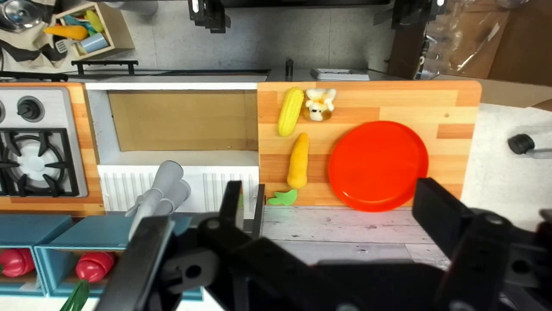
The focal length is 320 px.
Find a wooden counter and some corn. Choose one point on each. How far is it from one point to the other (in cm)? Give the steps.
Wooden counter: pixel (448, 104), depth: about 56.9 cm
Corn: pixel (291, 112), depth: about 54.2 cm
Offset in the image plane: about 28.4 cm
Depth offset = 56.9 - 54.2 = 2.7 cm
Distance = sqrt(offset in the image plane^2 + depth offset^2) = sqrt(28.4^2 + 2.7^2) = 28.5 cm
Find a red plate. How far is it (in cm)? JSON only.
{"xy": [379, 166], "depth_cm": 60.8}
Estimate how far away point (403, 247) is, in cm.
53.5
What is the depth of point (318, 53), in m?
1.124
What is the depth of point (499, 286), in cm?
8.1
